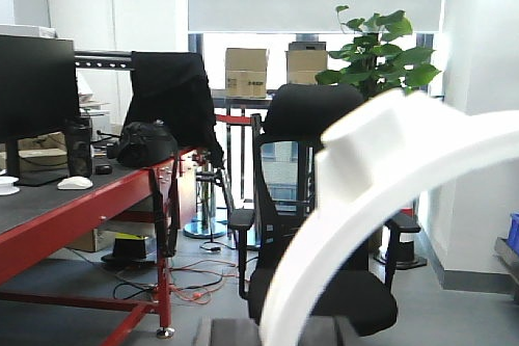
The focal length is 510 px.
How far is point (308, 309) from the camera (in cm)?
8.2
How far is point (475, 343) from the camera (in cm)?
221.6
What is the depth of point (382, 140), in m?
0.08
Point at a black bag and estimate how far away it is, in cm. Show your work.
Position in the image: (146, 144)
Endpoints: (146, 123), (148, 166)
Apparent span = √((148 - 146)² + (166 - 123)²) = 43 px
Physical span ≈ 16.9 cm
Depth = focal length · physical span / apparent span = 510 · 16.9 / 43 = 200.4 cm
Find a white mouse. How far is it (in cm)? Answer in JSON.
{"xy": [71, 183], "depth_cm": 161.5}
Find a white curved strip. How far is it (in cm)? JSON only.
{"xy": [399, 147], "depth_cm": 8.1}
